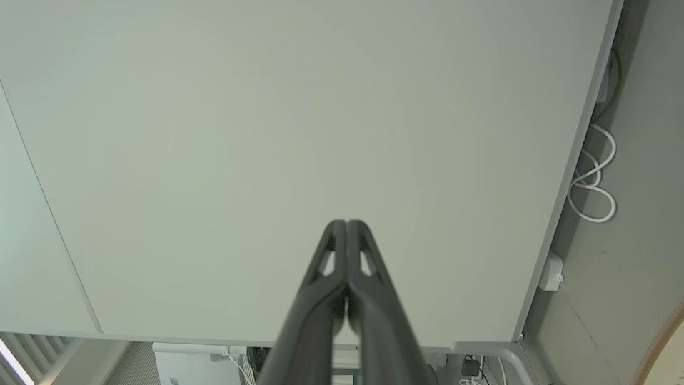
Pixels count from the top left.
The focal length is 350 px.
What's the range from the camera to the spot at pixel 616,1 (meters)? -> It's 0.586 meters away.
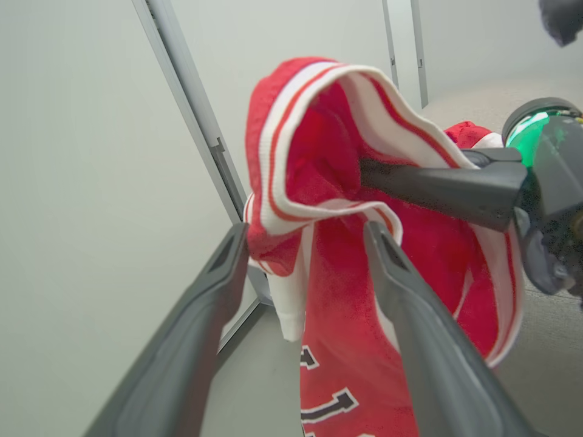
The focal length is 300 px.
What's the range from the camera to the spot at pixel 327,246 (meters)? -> It's 0.139 meters away.
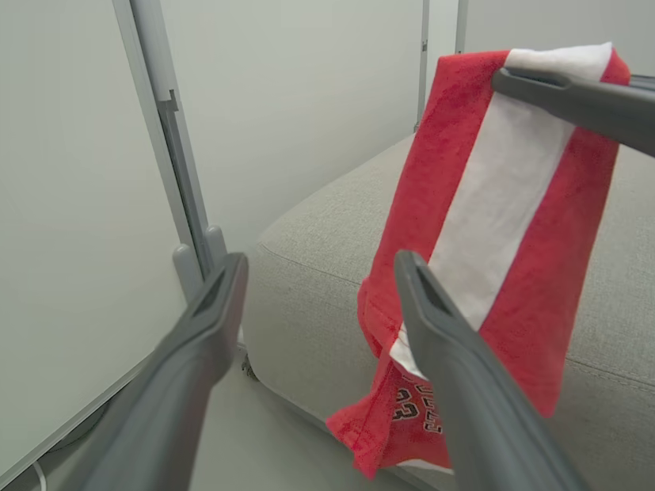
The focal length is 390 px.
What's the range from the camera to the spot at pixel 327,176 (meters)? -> It's 1.099 meters away.
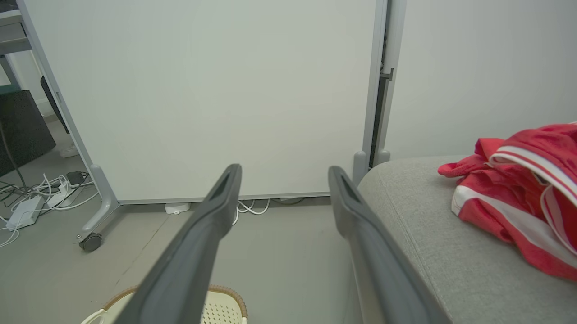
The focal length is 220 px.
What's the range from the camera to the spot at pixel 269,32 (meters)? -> It's 0.587 meters away.
